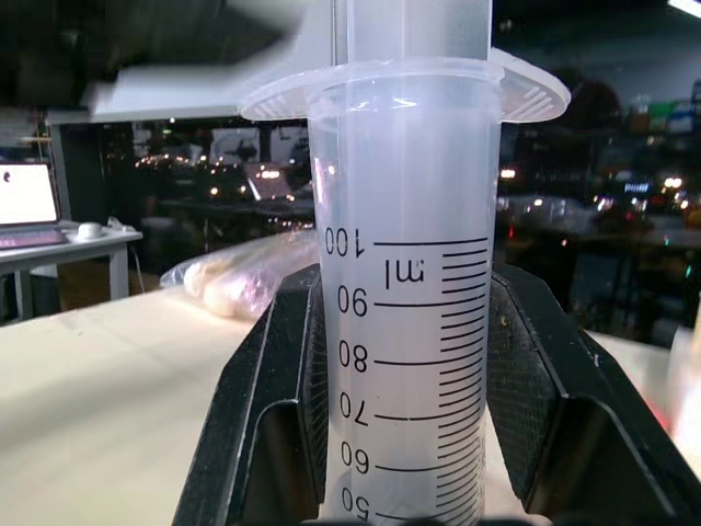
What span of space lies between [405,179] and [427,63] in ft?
0.059

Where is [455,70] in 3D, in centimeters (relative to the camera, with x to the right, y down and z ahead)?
(1.7, -3.0, 6.7)

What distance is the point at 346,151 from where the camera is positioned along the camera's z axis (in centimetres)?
7.2

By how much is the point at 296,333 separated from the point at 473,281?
0.031 metres

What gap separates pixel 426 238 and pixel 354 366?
2.6 cm

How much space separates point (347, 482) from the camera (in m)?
0.082

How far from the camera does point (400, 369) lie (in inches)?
2.89

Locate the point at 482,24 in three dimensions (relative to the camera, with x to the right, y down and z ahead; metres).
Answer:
(0.023, -0.040, 0.071)

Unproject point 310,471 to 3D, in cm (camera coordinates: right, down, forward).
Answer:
(-0.5, 3.2, 6.5)

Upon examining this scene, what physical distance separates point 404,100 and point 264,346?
0.044 m

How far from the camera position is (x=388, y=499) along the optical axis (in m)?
0.079

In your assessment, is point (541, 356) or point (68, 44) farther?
point (68, 44)

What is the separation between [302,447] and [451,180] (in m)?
0.047

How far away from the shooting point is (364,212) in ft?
0.233

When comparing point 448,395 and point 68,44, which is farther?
point 68,44

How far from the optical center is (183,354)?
1.610 feet

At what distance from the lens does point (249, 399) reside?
0.198 ft

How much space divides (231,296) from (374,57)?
0.510 m

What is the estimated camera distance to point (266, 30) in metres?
0.116

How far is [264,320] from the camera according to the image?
74 mm
